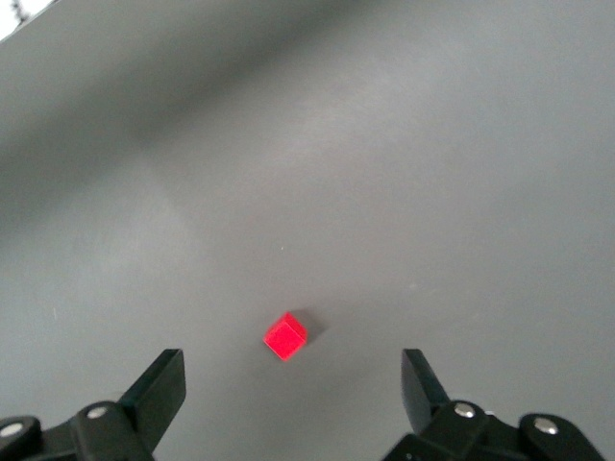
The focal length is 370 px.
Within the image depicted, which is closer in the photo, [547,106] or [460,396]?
[547,106]

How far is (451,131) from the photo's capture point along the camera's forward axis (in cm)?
43.7

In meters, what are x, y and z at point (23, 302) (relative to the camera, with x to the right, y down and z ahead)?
(-0.367, 0.090, 0.472)

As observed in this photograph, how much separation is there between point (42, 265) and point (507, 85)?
0.610 m

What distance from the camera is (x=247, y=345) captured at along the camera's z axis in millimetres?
467

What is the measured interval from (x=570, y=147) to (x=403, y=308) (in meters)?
0.274

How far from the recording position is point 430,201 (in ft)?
1.457

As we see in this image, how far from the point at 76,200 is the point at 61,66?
6.41 inches

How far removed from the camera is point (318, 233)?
45.3cm

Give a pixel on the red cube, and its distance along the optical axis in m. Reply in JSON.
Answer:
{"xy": [284, 335], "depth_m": 0.436}

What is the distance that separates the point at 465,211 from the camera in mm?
444

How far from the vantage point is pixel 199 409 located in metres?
0.476

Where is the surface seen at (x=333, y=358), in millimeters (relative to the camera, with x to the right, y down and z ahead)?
(30, 159, 465)

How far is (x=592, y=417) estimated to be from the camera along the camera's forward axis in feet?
1.502

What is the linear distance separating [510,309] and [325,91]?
346mm

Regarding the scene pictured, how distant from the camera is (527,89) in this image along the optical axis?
42.9 centimetres
